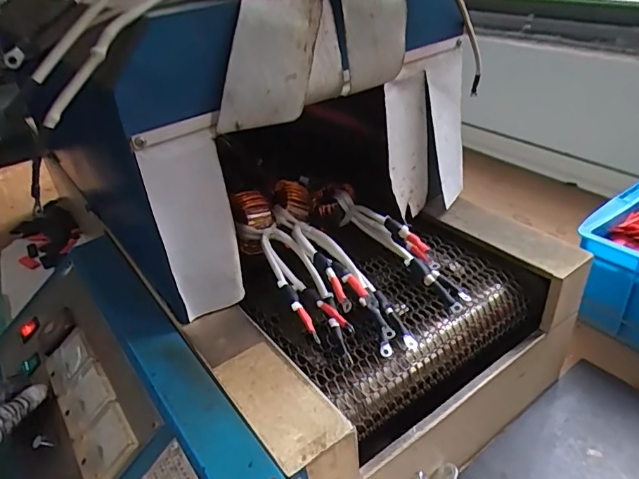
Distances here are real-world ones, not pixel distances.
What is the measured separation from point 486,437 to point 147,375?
0.44 m

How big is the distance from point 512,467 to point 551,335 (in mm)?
173

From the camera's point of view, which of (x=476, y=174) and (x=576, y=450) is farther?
(x=476, y=174)

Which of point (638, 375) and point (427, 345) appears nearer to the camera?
point (427, 345)

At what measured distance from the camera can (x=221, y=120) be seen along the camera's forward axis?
1.526 feet

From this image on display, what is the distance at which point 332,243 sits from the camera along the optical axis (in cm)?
63.1

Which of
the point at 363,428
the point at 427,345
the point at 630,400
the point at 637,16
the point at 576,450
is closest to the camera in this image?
the point at 363,428

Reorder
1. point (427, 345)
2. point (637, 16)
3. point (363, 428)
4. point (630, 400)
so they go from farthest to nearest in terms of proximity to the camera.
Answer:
point (637, 16), point (630, 400), point (427, 345), point (363, 428)

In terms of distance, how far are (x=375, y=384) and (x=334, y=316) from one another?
82 millimetres

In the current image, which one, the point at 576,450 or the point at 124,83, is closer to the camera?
the point at 124,83

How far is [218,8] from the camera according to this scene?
1.449ft

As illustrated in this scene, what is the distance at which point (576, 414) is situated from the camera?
2.169ft

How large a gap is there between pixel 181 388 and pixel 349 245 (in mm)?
346

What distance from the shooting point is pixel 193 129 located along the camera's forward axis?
1.500ft

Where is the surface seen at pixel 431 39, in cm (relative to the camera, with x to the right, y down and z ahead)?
(14.1, -25.0, 60.4)

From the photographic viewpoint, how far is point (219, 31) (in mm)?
485

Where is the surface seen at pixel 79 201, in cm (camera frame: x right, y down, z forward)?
(-59.7, -9.4, 120.3)

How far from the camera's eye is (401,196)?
65.7cm

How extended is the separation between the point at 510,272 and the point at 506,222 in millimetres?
73

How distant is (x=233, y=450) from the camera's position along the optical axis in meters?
0.41

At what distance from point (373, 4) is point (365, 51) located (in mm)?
50

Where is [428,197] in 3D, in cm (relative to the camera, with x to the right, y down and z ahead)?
(15.8, -6.1, 70.1)

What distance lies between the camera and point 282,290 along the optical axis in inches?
22.18
